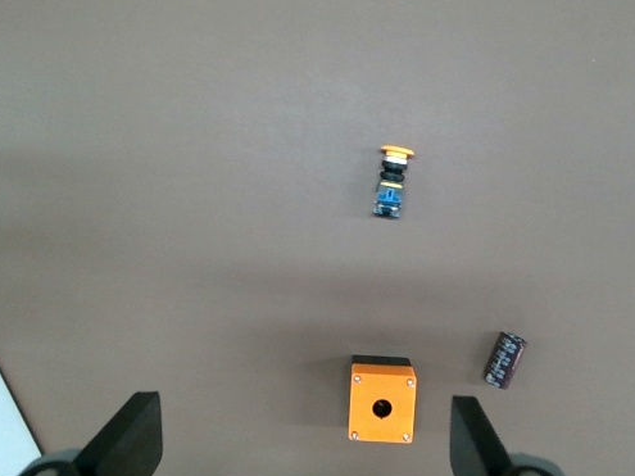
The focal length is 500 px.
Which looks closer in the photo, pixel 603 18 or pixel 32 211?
pixel 603 18

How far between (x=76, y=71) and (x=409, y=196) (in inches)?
16.78

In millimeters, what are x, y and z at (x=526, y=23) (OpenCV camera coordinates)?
(243, -249, 556)

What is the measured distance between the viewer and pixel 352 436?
0.560 meters

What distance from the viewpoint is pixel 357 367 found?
1.891 feet

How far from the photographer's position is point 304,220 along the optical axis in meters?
0.600

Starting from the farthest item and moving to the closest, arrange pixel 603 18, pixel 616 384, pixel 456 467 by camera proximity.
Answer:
pixel 616 384, pixel 603 18, pixel 456 467

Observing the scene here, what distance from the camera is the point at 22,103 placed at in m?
0.610

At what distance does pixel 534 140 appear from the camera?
22.43 inches

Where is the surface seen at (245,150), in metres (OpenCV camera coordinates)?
(-0.085, -0.104, 0.596)

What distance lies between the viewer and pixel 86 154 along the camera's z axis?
611 millimetres

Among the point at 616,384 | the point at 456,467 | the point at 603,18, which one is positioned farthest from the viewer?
the point at 616,384

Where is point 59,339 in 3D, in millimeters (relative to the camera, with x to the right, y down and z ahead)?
(-324, 127, 640)

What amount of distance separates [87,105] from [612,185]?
635mm

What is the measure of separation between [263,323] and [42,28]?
0.441 metres

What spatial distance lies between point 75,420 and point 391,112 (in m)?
0.555

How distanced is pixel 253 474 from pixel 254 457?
2.3 centimetres

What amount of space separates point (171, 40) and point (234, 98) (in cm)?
10.0

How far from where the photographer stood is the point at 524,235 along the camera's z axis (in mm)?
583

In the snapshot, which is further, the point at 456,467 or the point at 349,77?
the point at 349,77

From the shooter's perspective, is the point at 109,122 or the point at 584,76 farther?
the point at 109,122

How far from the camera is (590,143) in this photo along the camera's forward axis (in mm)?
565

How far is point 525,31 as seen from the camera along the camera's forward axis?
1.827 ft
